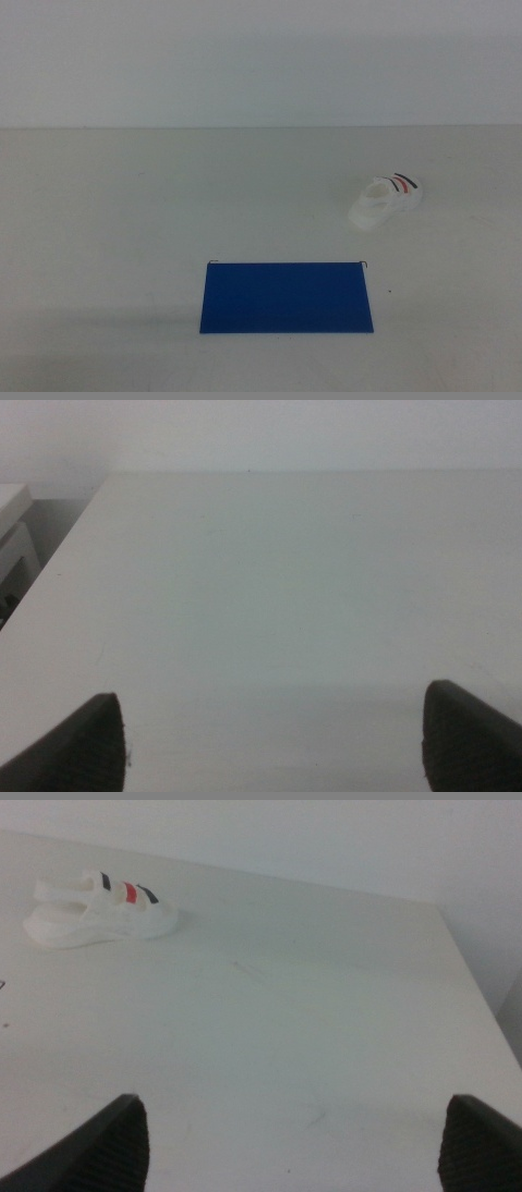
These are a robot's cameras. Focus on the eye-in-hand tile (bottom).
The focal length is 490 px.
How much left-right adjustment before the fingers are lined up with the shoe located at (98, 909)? Left by 15.0 centimeters
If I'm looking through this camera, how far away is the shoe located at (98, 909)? 40.9 centimeters
